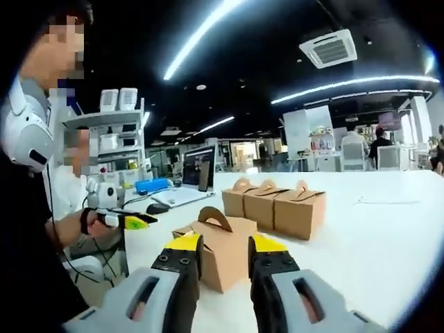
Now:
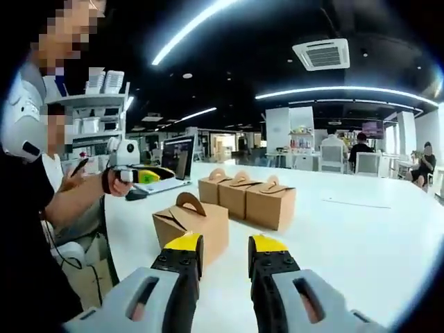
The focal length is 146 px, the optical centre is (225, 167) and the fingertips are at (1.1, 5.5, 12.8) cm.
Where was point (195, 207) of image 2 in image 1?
[219, 222]
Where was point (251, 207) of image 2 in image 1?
[280, 217]
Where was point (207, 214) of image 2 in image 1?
[234, 229]
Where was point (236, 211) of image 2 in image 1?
[264, 223]
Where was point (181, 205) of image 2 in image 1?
[204, 220]
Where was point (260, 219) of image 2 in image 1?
[290, 229]
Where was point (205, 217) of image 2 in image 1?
[231, 233]
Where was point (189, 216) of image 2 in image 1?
[213, 232]
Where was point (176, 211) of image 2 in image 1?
[198, 228]
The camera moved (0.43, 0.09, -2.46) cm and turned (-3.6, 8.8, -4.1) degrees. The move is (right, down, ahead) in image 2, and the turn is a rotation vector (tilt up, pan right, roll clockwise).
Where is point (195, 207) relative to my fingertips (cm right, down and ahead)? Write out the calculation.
Match in image 1: (219, 222)
Lens distortion: small
With the camera's turn undone = (219, 222) rotated by (3.6, -8.8, 4.1) degrees = (193, 211)
Disparity in y = 211 - 207 = 4 px, too small to triangulate
Estimated depth ≈ 22.7 cm
Right of the camera ≈ -4.9 cm
Down from the camera ≈ 6.4 cm
From the fingertips = (right, down, depth) - fingertips = (-4.9, 6.4, 22.7) - (1.1, 5.5, 12.8) = (-6.0, 0.9, 9.9) cm
Between the fingers? no
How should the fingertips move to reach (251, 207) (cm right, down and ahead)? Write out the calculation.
Match in image 1: (280, 217)
Lens distortion: small
With the camera's turn undone = (280, 217) rotated by (3.6, -8.8, 4.1) degrees = (252, 208)
Disparity in x = 252 - 251 = 1 px, too small to triangulate
Estimated depth ≈ 34.6 cm
Right of the camera ≈ 6.4 cm
Down from the camera ≈ 9.9 cm
From the fingertips = (right, down, depth) - fingertips = (6.4, 9.9, 34.6) - (1.1, 5.5, 12.8) = (5.3, 4.4, 21.8) cm
Between the fingers? no
